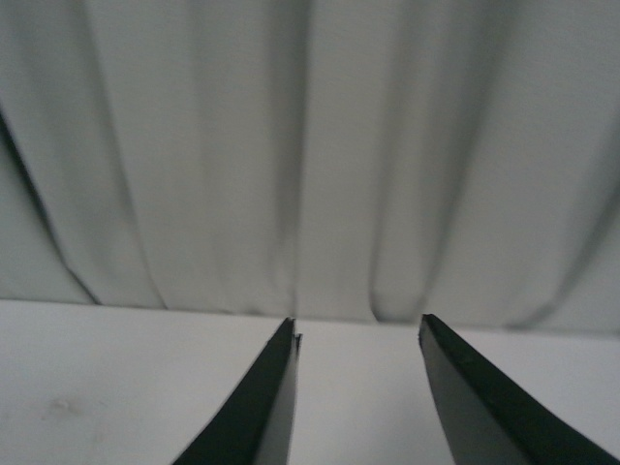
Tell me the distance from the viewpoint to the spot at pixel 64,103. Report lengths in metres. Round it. 0.28 metres
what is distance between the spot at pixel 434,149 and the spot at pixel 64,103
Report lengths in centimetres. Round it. 28 centimetres
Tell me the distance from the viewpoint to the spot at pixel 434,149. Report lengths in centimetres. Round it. 29 centimetres
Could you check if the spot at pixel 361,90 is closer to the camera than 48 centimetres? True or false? true
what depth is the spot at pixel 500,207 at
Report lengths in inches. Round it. 12 inches
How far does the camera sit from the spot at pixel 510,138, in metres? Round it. 0.27 metres
